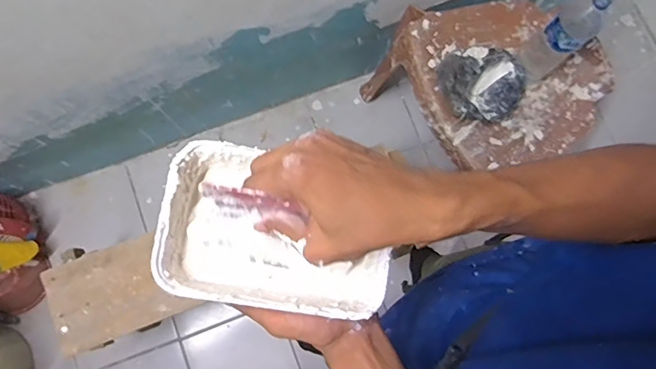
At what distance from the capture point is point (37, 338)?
1323mm

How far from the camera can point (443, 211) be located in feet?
0.955

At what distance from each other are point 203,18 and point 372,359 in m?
0.754

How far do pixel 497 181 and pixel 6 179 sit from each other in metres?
1.338

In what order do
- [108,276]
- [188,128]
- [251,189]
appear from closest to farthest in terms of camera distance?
[251,189]
[108,276]
[188,128]

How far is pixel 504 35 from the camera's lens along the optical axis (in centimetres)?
117.6

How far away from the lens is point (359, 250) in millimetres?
289

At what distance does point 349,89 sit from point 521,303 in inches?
44.20

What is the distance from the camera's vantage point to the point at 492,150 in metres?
1.089

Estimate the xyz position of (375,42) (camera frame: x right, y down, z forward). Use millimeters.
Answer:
(131, -392, 1327)

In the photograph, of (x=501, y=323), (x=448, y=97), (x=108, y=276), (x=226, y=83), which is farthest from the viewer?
(x=226, y=83)

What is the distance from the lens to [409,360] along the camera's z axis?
1.833ft

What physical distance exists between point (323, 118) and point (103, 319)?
0.848m

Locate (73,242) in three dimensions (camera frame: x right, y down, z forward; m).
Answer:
(-0.722, 0.164, 1.355)

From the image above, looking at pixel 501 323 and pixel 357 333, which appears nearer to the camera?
pixel 357 333

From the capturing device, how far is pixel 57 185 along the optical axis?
4.563 ft

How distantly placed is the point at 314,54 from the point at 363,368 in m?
0.995

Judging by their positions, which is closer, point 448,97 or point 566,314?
point 566,314

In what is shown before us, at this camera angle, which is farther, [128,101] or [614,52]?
[614,52]

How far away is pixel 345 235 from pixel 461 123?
2.776 feet

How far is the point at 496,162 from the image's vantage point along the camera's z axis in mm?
1081

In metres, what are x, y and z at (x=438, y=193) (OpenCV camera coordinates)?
(0.069, 0.006, 0.298)

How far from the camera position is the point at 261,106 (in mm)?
1409
